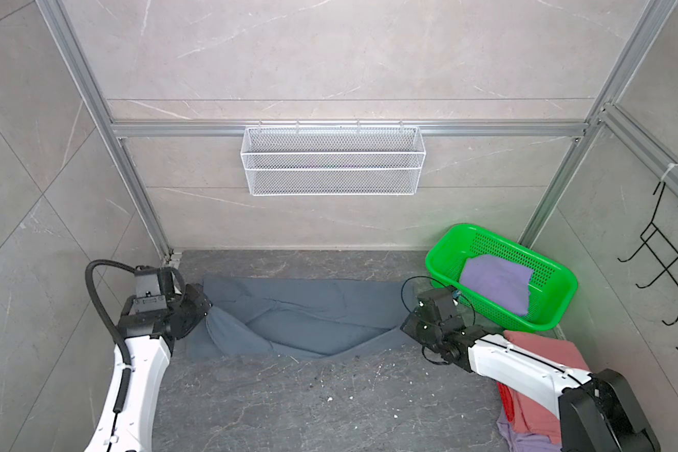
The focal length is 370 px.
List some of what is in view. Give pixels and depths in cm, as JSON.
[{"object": "purple t shirt in basket", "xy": [504, 285], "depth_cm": 110.7}, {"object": "white wire mesh shelf", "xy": [271, 167], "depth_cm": 95.2}]
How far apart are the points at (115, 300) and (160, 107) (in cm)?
50.7
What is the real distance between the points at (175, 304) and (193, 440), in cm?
37.7
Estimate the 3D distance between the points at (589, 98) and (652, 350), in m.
0.596
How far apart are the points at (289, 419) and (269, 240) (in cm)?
59.6
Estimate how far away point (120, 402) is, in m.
0.455
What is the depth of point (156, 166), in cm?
103.0
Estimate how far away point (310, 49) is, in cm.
80.4
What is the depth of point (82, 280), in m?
0.576
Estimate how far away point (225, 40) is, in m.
0.790
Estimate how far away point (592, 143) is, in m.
0.947
